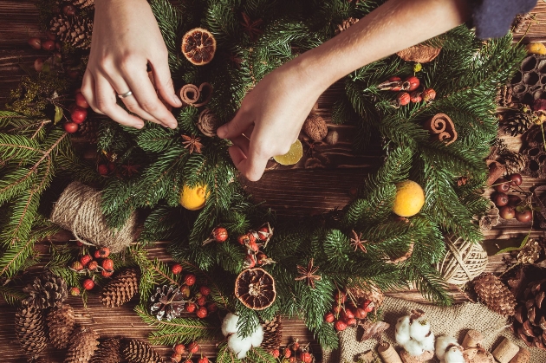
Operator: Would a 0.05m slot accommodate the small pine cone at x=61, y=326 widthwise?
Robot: yes
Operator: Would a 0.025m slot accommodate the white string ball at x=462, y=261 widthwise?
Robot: no
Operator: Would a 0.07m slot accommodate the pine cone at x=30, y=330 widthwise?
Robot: yes
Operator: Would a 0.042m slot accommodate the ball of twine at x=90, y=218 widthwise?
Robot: no
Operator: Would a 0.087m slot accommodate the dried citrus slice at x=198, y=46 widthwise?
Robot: yes
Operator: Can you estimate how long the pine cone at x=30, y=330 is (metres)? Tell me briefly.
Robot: End to end, the pine cone at x=30, y=330 spans about 0.062m.
